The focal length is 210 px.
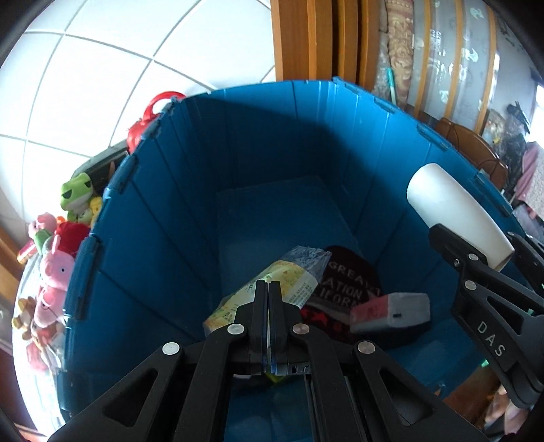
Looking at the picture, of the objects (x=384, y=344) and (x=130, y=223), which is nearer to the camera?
(x=130, y=223)

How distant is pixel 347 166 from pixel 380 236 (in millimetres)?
180

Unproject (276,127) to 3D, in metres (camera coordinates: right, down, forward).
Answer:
(0.021, -0.263, 0.481)

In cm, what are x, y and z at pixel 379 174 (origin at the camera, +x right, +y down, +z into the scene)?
(20.2, -10.4, 33.1)

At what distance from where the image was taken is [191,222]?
0.33m

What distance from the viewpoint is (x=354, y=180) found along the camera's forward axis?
1.384ft

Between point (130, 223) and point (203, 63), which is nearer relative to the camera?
point (130, 223)

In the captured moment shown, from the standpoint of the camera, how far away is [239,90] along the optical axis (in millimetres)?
396

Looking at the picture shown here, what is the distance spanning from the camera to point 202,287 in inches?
11.95

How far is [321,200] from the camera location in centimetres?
54.4

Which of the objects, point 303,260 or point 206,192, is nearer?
point 303,260

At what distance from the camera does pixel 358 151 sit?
0.38m

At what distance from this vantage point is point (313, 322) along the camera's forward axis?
313 millimetres

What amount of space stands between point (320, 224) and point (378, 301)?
0.27 metres

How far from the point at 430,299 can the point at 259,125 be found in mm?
509

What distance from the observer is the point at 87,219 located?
1.453 ft

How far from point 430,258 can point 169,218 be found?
1.198ft
